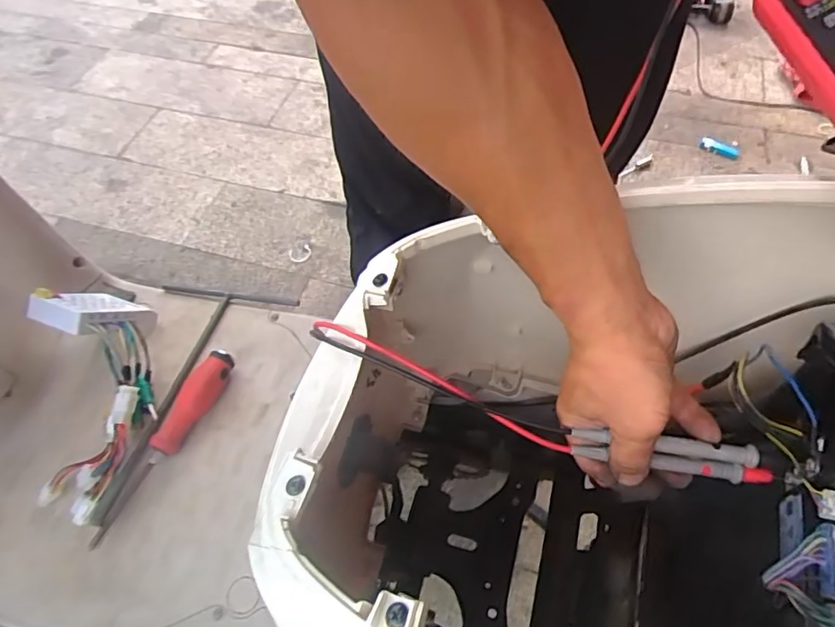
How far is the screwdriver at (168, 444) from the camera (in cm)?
56.0
